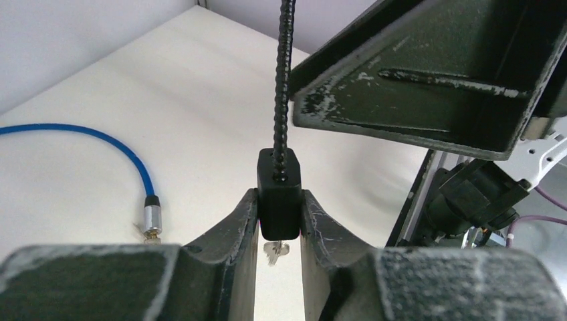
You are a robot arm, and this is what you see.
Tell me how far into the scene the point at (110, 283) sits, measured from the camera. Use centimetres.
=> Somewhere near 3.2 cm.
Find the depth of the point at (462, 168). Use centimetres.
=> Estimated at 37.4 cm.
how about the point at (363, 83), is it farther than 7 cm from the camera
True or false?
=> True.
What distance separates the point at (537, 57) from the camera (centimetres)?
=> The depth is 9.3 cm.
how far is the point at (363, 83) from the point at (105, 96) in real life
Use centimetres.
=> Looks like 62.2 cm.
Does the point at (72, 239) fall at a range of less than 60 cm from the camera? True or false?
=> True.
